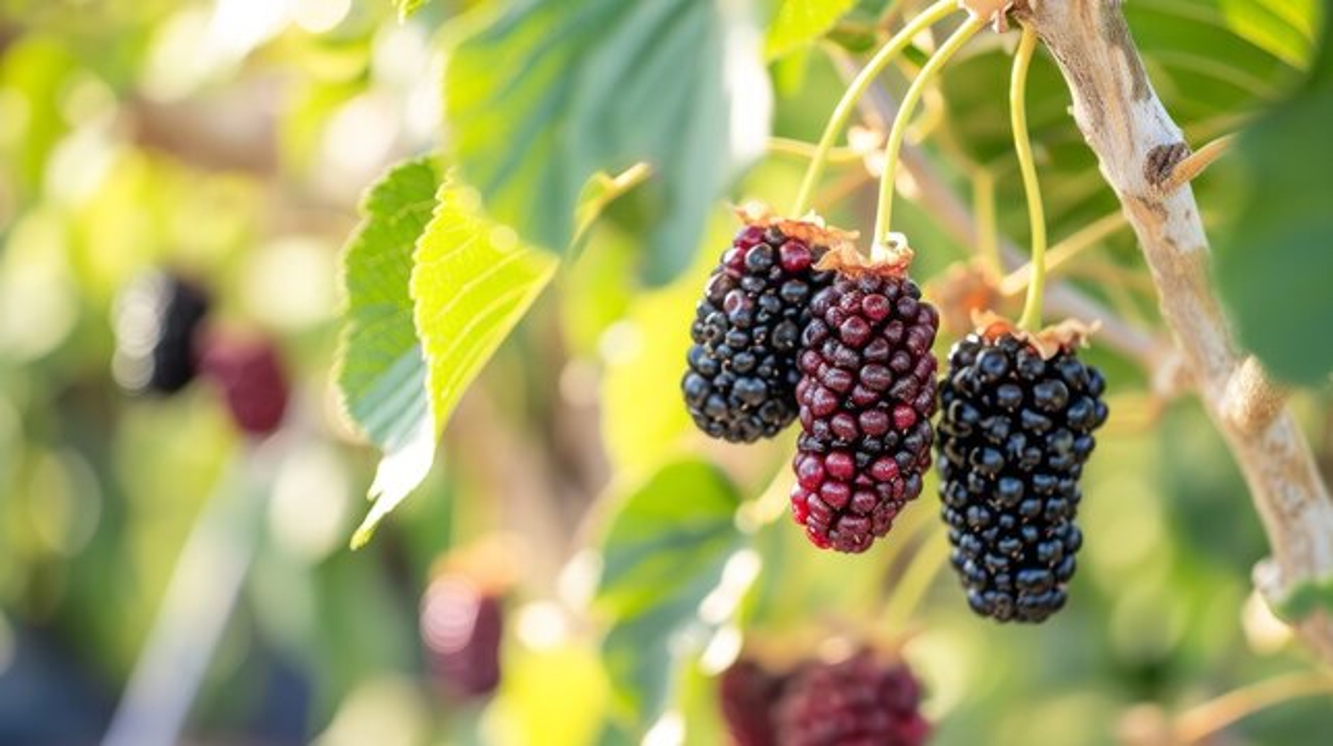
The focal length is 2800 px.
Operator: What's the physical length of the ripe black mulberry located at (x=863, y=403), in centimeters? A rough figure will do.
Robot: 3 cm end to end.
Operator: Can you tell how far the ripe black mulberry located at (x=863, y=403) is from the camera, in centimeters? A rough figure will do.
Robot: 26 cm from the camera.
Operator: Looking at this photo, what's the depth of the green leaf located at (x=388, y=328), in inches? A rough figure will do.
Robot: Roughly 12 in.
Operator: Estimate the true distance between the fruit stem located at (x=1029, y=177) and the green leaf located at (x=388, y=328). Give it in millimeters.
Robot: Roughly 71 mm.
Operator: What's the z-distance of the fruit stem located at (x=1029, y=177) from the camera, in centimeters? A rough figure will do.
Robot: Depth: 27 cm.
